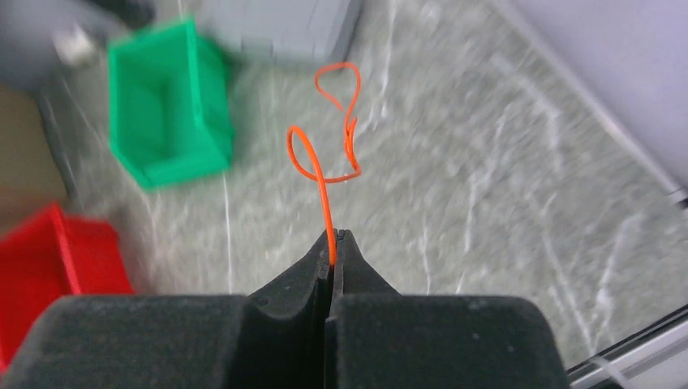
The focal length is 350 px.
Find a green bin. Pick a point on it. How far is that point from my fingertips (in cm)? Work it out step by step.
Where the fingertips would meet: pixel (336, 237), depth ≈ 14.9 cm
Green bin: pixel (170, 125), depth ≈ 48.2 cm
Forward = object depth - fingertip depth = 48.2 - 14.9 = 33.3 cm
Right of the fingertips ≈ -24.2 cm
Down from the fingertips ≈ -11.2 cm
Straight-line distance = √(forward² + right² + down²) = √(33.3² + (-24.2)² + (-11.2)²) = 42.7 cm
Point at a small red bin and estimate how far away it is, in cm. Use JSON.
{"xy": [77, 243], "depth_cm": 40.2}
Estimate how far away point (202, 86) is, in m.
0.401
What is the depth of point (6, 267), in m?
0.420
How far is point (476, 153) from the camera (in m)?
0.385
